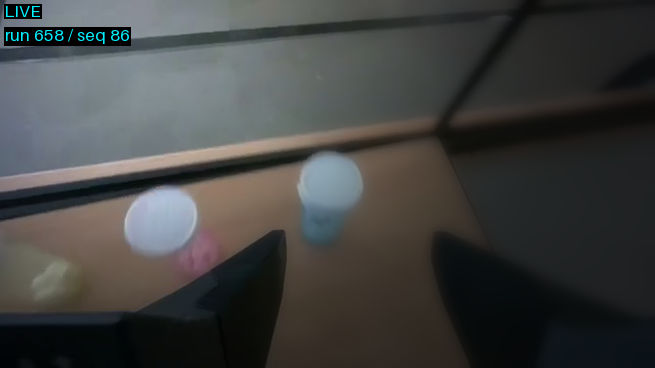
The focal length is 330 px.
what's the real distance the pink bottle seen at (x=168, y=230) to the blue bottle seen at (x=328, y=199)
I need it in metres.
0.061m.

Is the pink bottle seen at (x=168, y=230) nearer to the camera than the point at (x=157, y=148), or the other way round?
The pink bottle seen at (x=168, y=230).

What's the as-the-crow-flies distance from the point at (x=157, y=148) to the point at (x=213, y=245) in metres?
0.686m.

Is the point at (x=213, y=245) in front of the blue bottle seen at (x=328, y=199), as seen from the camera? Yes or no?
No.

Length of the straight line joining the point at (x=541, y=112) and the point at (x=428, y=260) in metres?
0.197m.

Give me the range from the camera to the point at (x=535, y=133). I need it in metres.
0.287m.

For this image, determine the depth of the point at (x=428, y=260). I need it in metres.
0.191m.

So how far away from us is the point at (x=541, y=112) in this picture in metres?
0.292m.

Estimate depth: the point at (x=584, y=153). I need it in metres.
0.298m.

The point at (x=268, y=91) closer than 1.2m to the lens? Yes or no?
Yes.

